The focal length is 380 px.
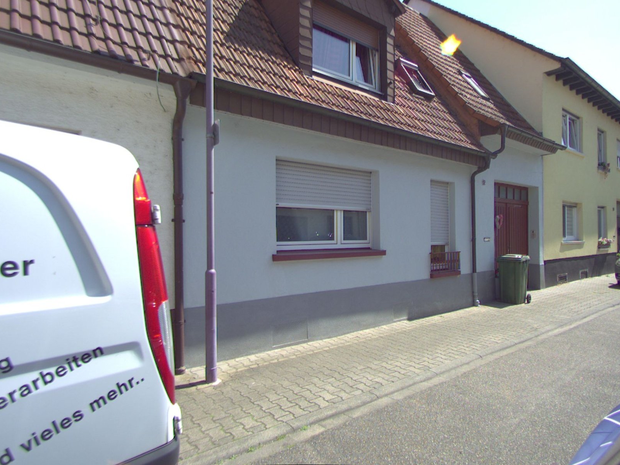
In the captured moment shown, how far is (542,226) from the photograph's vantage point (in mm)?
10873

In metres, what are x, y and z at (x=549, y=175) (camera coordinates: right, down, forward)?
(6.97, -1.60, 11.23)

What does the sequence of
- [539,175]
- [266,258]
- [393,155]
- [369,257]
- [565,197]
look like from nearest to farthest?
[266,258] → [369,257] → [393,155] → [539,175] → [565,197]

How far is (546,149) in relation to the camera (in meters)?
10.6

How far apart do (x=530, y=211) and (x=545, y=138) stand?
2252mm

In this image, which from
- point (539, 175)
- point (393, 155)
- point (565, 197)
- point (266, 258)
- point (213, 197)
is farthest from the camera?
point (565, 197)

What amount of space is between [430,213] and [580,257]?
8537 millimetres

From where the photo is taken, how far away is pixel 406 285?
6.98 m

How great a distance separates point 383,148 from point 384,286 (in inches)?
90.2

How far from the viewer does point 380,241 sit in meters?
6.66

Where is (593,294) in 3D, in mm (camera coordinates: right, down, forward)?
(7276, 1536, 9937)

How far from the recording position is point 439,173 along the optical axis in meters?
7.70

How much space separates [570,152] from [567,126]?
43.5 inches

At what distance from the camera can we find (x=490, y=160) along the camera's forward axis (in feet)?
27.3

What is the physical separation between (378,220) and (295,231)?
5.41ft

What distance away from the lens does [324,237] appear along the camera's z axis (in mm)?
6435

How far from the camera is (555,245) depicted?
11406mm

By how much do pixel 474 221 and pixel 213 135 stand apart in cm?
643

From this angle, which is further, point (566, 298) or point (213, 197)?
point (566, 298)

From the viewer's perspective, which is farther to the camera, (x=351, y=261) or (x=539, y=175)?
(x=539, y=175)

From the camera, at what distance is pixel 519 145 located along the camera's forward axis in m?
9.98

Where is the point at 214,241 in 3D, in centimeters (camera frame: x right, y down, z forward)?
(-103, 9, 415)

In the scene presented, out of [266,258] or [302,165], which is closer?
[266,258]
